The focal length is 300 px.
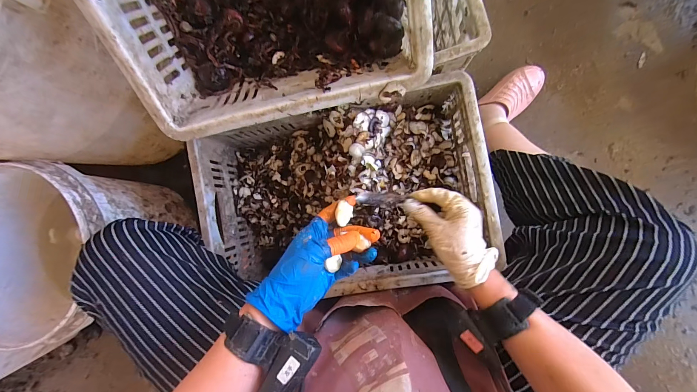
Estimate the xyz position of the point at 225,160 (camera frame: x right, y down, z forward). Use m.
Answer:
(-0.243, -0.071, 0.597)

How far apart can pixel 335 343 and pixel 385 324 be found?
7.2 centimetres

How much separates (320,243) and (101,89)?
444mm

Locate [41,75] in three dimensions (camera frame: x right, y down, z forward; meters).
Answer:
(-0.396, -0.155, 0.390)

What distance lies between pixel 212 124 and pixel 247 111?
48 millimetres

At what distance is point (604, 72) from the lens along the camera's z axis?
27.71 inches

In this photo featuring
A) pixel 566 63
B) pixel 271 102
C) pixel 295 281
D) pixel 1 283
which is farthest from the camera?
pixel 566 63

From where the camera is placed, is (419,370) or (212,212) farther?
(212,212)

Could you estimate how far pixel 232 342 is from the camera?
0.296 m

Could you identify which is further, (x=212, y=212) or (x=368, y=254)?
(x=212, y=212)

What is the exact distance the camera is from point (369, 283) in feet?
1.563

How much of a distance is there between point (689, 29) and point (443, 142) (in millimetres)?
679

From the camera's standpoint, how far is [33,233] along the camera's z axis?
2.058ft

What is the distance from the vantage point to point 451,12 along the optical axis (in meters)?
0.515

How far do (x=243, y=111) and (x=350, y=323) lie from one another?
12.83 inches

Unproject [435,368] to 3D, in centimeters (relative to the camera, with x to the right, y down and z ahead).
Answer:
(10.3, 20.3, 35.6)

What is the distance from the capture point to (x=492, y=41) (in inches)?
28.30

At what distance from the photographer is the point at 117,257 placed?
0.389 metres

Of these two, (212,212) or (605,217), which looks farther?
(212,212)

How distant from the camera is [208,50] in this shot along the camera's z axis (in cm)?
43.3

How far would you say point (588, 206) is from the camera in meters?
0.405

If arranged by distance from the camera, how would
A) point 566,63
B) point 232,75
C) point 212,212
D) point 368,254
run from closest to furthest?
point 368,254 < point 232,75 < point 212,212 < point 566,63

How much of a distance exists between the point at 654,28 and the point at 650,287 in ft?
2.342
